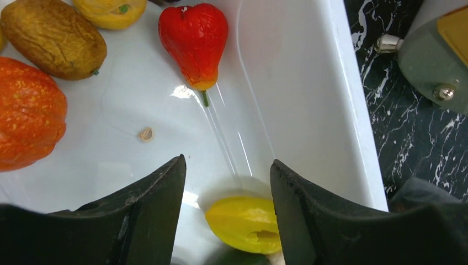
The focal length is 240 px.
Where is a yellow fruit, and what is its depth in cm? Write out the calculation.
Location: (112, 14)
Endpoints: (83, 14), (142, 14)
Span in the image = 142 - 83 = 59 px
Real span ~ 4.5 cm
Distance from the camera = focal length * real span / span in the image = 240 * 4.5 / 59 = 18.3 cm
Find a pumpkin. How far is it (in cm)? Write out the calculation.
Location: (33, 99)
Endpoints: (33, 67), (33, 163)
Span in the image = 163 - 67 = 96 px
Real span ~ 6.9 cm
Distance from the camera = focal length * real span / span in the image = 240 * 6.9 / 96 = 17.2 cm
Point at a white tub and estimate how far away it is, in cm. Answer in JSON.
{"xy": [286, 114], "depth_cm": 19.2}
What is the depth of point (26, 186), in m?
0.211
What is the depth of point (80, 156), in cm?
22.2
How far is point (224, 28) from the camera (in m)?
0.204
